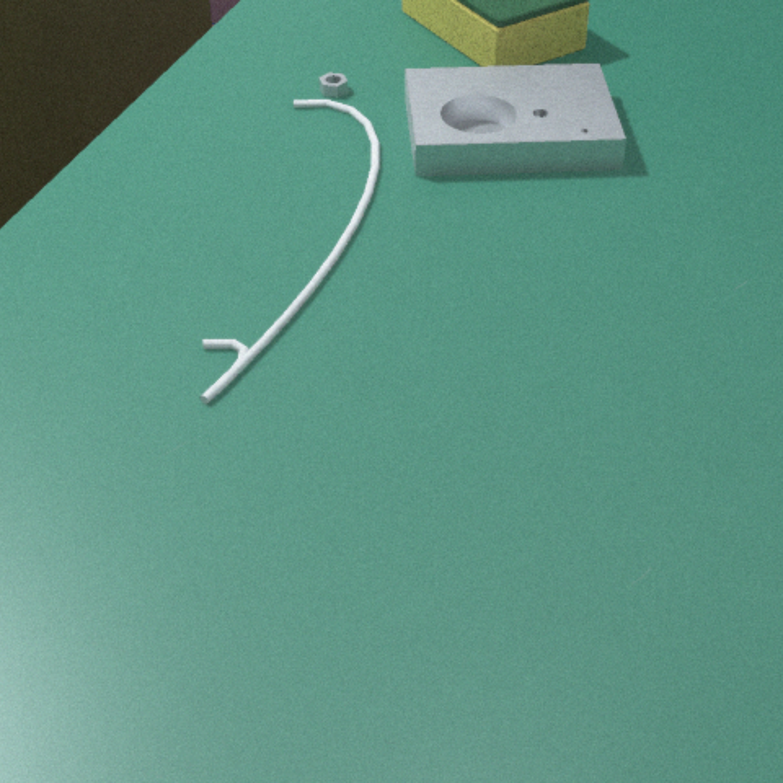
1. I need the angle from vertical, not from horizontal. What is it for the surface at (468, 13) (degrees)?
2
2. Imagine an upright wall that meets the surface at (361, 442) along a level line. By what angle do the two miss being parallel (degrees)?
90
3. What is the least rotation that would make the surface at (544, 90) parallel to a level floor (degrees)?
0
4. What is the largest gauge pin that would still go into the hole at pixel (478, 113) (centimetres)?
4.5
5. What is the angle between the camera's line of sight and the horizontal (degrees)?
41
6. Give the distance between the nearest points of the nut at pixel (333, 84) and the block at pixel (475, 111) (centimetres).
3.7
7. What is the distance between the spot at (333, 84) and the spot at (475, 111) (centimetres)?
9.4
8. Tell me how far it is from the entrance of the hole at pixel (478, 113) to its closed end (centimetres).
1.7
